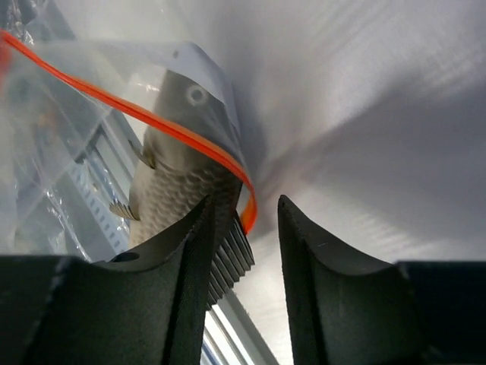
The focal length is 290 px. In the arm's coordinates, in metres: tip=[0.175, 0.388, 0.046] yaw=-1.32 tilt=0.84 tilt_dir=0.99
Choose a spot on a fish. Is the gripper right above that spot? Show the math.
Fish: at (175, 176)
Spot straight below the gripper: (285, 187)
Offset right in the image: about -0.034 m
Offset up in the image: about 0.015 m
Image right, in the arm's axes = (cos(yaw), sin(yaw)) = (cos(-1.32), sin(-1.32)) = (0.248, -0.969)
Image up, in the arm's axes = (-sin(yaw), cos(yaw)) = (0.969, 0.248)
Move = offset right * image right + offset up * image up = -0.034 * (0.248, -0.969) + 0.015 * (0.969, 0.248) = (0.006, 0.037) m
New position = tip + move = (0.175, 0.388) + (0.006, 0.037) = (0.181, 0.425) m
Distance to move = sqrt(0.006^2 + 0.037^2) = 0.037 m
Lined up (within 0.02 m)? 0.037 >= 0.02, so no
